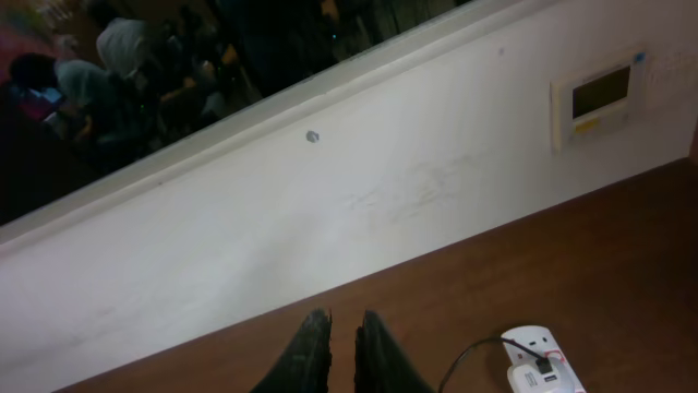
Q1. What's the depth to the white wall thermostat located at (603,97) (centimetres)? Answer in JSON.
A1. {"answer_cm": 51.0}

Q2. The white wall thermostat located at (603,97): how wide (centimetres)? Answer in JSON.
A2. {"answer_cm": 13.3}

